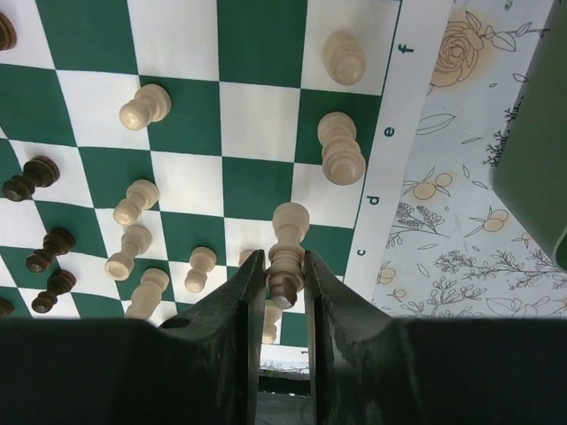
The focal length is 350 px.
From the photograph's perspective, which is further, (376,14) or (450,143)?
(450,143)

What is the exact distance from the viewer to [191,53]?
15.2 cm

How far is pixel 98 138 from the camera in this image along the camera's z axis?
0.176 meters

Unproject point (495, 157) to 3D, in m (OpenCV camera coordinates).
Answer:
(0.105, -0.030, 0.172)

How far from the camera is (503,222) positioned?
0.193 m

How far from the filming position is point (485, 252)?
0.205 m

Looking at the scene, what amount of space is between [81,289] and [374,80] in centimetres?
23.0

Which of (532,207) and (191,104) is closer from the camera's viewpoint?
(532,207)

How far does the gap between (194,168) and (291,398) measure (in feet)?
0.730

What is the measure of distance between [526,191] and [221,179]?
14.3 centimetres

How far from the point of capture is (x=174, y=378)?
0.047 metres

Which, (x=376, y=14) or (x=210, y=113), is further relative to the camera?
(x=210, y=113)

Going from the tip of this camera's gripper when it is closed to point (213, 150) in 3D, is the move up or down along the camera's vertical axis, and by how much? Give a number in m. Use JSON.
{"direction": "up", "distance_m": 0.053}

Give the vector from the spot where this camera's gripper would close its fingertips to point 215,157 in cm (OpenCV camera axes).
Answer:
(-3.5, -5.0, 3.0)

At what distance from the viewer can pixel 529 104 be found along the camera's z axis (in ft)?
0.492

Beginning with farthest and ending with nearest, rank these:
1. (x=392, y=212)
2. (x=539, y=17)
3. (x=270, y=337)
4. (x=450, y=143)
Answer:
(x=270, y=337) → (x=392, y=212) → (x=450, y=143) → (x=539, y=17)

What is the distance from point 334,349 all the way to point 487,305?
0.209 metres

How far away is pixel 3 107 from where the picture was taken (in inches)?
6.68

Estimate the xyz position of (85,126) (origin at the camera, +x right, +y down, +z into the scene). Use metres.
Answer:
(-0.101, -0.045, 0.173)

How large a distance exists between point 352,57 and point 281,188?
0.086 m

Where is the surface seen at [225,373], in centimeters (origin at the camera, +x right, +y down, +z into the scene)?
(-1.1, 2.9, 6.4)

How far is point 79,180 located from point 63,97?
0.045 metres

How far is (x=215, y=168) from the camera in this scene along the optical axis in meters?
0.183

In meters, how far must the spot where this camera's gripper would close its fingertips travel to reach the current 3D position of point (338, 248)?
0.067

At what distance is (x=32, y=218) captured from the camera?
207 millimetres

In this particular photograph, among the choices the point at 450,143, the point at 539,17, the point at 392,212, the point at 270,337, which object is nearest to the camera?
the point at 539,17

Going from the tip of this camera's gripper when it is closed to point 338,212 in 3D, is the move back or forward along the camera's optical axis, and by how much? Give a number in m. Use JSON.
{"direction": "forward", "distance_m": 0.044}
